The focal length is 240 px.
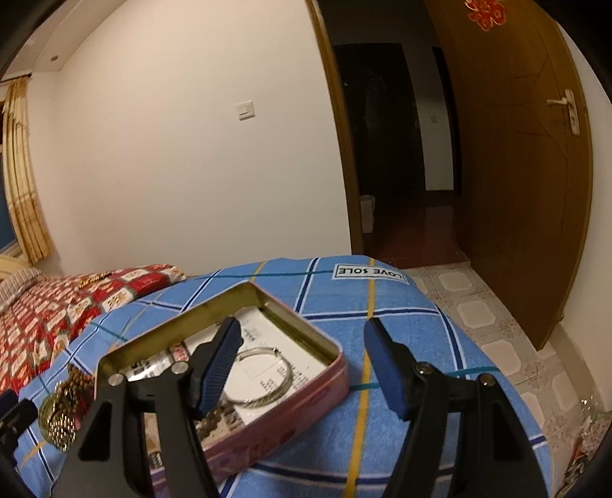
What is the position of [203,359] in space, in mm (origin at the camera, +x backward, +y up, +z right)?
(-78, -37, -36)

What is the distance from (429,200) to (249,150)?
2418 millimetres

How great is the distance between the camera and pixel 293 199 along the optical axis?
123.1 centimetres

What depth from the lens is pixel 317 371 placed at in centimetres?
17.6

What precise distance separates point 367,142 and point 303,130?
1693 millimetres

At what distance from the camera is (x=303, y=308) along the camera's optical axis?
0.251 m

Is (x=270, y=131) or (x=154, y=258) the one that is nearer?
(x=270, y=131)

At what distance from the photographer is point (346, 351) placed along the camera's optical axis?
19.1 centimetres

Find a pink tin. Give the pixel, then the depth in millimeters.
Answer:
[306, 398], 127 millimeters

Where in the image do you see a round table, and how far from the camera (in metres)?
(421, 345), 0.171 metres

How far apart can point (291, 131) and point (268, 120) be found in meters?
0.135

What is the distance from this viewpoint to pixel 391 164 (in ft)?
8.073

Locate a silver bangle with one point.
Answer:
(264,377)

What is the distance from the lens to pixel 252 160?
1151 millimetres

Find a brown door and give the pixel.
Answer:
[516,153]

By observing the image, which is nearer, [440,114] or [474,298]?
[474,298]

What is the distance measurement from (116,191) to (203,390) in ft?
6.304

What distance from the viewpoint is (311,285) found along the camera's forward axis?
28.2 cm

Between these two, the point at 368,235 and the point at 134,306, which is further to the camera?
the point at 368,235

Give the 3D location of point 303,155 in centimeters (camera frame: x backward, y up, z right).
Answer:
(-111.3, 54.0, 2.1)

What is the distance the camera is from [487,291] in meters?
0.986

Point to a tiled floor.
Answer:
(497, 318)
